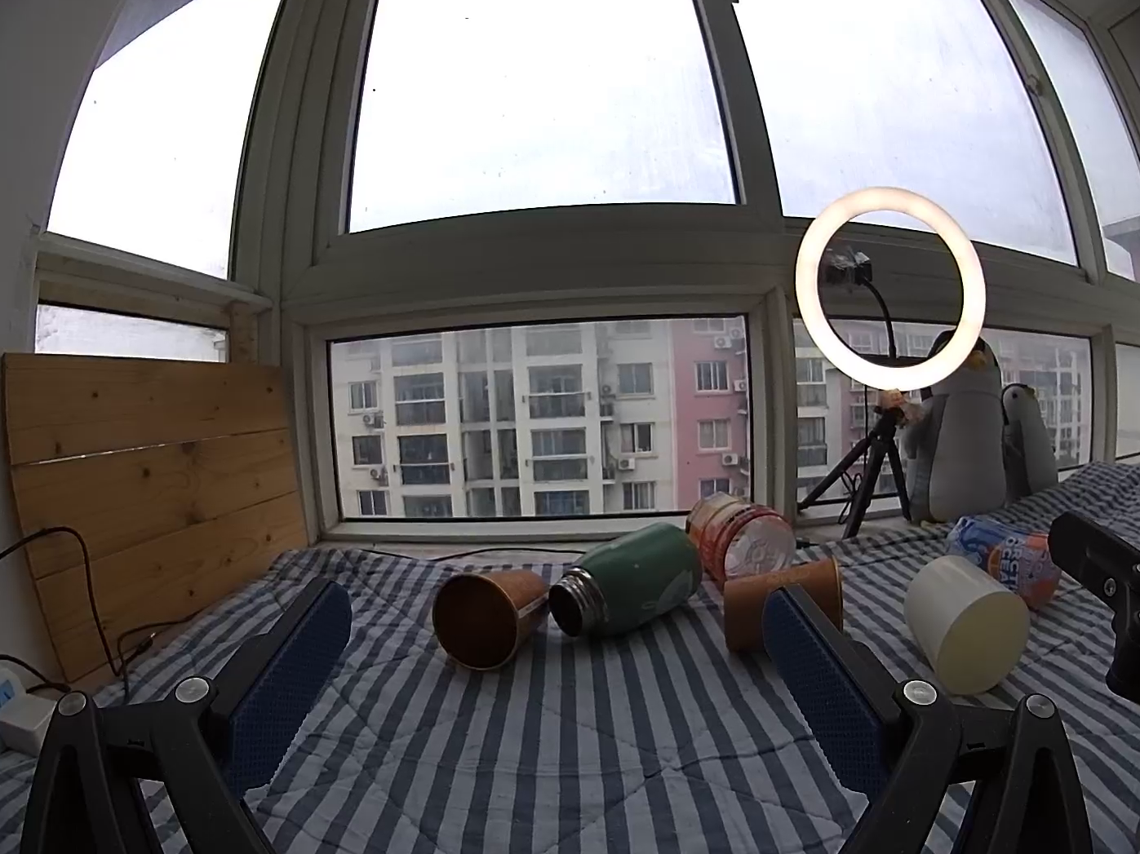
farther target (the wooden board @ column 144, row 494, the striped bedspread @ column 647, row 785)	The wooden board.
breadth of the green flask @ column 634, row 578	7.1 cm.
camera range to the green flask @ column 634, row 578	37.8 cm.
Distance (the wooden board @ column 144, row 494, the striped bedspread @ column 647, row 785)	50.1 cm.
